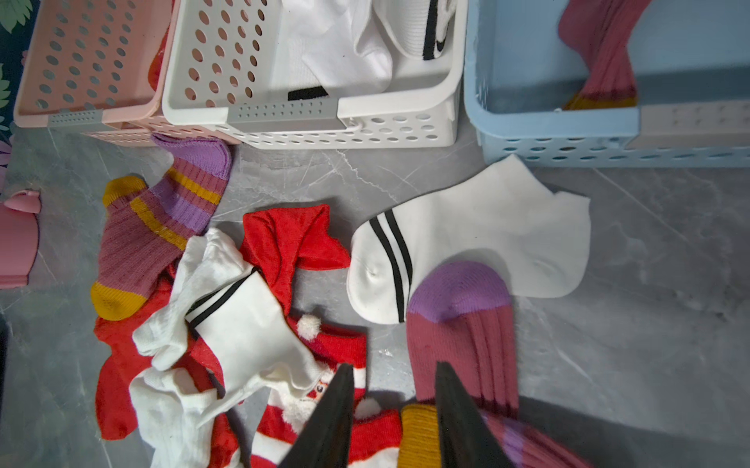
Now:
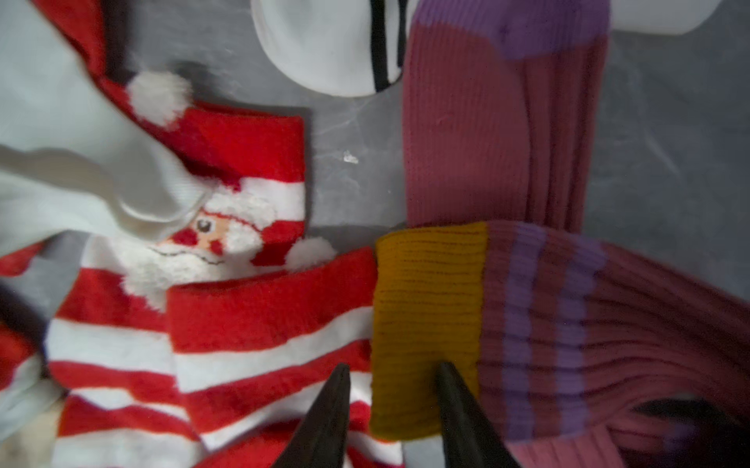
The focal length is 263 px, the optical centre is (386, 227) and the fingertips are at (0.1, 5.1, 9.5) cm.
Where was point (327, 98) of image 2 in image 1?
[377, 324]
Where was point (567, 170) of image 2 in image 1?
[500, 374]
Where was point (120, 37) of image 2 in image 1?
[295, 295]
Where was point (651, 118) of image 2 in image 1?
[558, 339]
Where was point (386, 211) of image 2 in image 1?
[406, 384]
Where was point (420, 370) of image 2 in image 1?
out of view
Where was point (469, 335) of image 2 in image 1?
out of view
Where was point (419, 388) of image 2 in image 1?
out of view
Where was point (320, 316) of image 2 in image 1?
[369, 450]
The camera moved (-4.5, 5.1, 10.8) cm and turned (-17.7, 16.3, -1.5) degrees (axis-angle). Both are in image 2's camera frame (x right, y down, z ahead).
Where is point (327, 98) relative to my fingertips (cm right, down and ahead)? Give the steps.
In image 1: (377, 324)
Lens distortion: small, but non-square pixels can throw off triangulation
Depth ≈ 10.0 cm
Right of the camera ≈ -2.3 cm
Down from the camera ≈ -4.6 cm
From the fingertips = (right, down, depth) - fingertips = (-2.3, -4.6, 10.0) - (0.1, 5.1, 9.5) = (-2.4, -9.7, 0.5) cm
Between the fingers? no
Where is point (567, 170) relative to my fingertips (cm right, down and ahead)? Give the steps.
In image 1: (500, 374)
Lens distortion: small
With the camera's turn undone = (500, 374) rotated by (17.7, -16.3, 1.5) degrees = (409, 275)
Parallax in x = 409 - 567 = -158 px
Pixels from centre = 409 - 386 = 23 px
Depth = (focal length * move right - pixels from centre * move ahead) / parallax = (263 * (-4.5) - 23 * 10.8) / (-158) = (-1183.5 - 248.4) / (-158) = -1431.9 / (-158) = 9.1 cm
Right of the camera ≈ 6.2 cm
Down from the camera ≈ -1.8 cm
From the fingertips = (right, down, depth) - fingertips = (6.2, -1.8, 9.1) - (0.1, 5.1, 9.5) = (6.1, -6.9, -0.4) cm
Between the fingers? no
